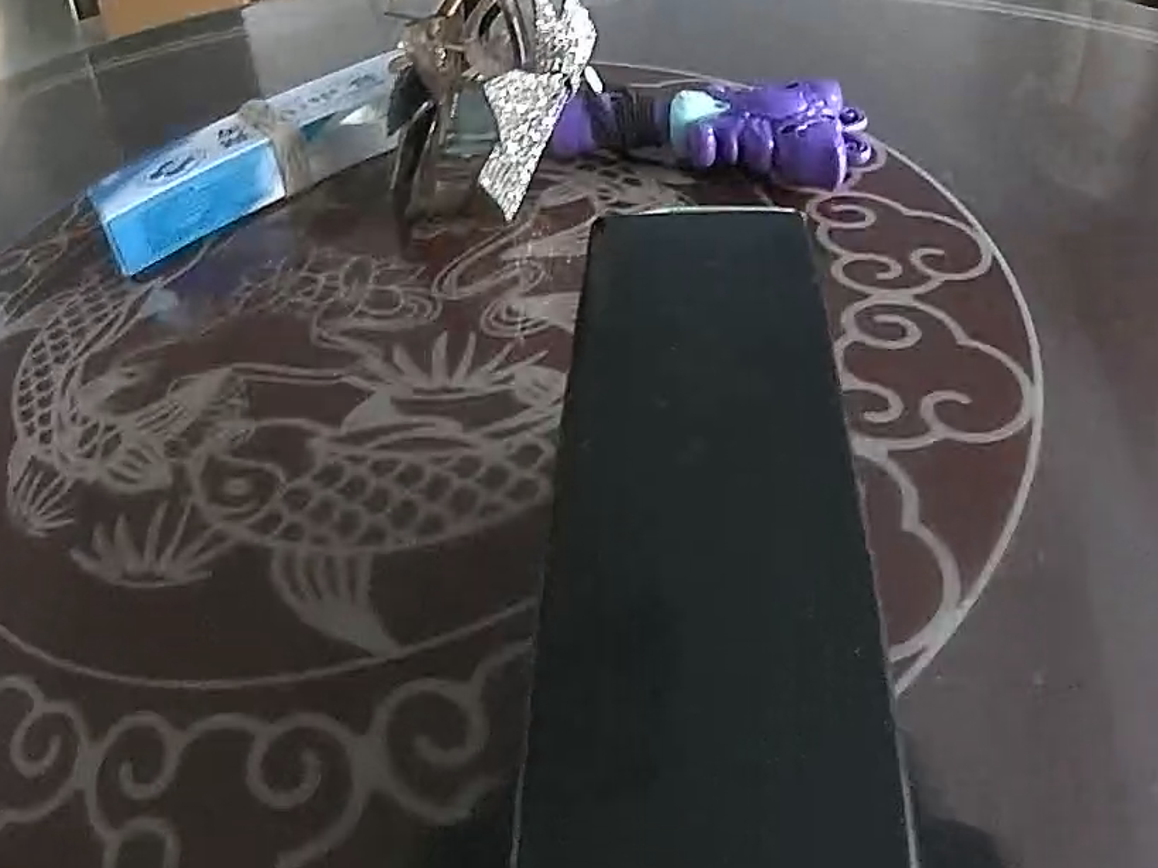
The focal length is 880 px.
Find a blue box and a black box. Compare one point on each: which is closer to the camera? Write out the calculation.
Blue box: pixel (217, 174), depth ≈ 22.6 cm
Black box: pixel (711, 819), depth ≈ 6.8 cm
Compare the depths: 6.8 < 22.6
Closer: black box
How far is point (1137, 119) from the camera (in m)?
0.29
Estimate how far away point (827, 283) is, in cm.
21.0
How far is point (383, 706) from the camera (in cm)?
13.7
